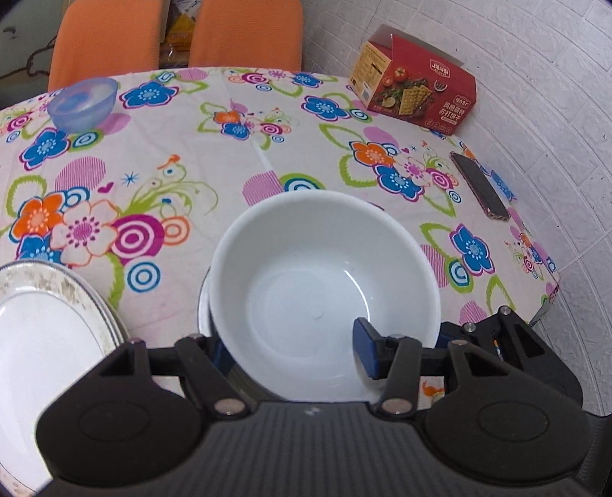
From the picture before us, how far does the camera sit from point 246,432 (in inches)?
2.02

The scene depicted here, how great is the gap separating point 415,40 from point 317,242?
515 mm

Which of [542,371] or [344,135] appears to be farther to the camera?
[344,135]

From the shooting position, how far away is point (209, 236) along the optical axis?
0.224 m

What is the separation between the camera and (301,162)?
12.42 inches

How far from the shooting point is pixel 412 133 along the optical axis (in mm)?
472

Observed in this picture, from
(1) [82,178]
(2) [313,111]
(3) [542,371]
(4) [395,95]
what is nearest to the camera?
(3) [542,371]

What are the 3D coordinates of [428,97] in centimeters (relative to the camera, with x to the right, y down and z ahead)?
(21.3, -29.6, 44.9)

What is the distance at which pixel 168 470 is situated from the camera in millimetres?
37

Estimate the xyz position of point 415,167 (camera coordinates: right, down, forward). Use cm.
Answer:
(15.0, -13.1, 39.9)

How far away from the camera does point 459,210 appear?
0.378 meters

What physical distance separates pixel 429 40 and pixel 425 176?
44.8cm

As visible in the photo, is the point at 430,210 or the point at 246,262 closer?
the point at 246,262

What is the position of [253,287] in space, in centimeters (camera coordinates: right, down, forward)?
(-3.4, 1.8, 14.9)

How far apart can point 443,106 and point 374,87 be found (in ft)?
0.501

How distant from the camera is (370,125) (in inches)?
16.92

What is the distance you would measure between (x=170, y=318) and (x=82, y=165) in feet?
0.668

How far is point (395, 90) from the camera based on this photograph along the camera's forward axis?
432 mm

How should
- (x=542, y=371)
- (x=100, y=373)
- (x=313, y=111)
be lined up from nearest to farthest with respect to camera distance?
(x=100, y=373)
(x=542, y=371)
(x=313, y=111)

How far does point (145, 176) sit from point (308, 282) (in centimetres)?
19.9

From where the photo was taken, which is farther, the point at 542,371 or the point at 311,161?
the point at 311,161

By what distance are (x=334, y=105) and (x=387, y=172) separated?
0.557ft

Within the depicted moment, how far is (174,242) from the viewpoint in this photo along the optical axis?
210 mm
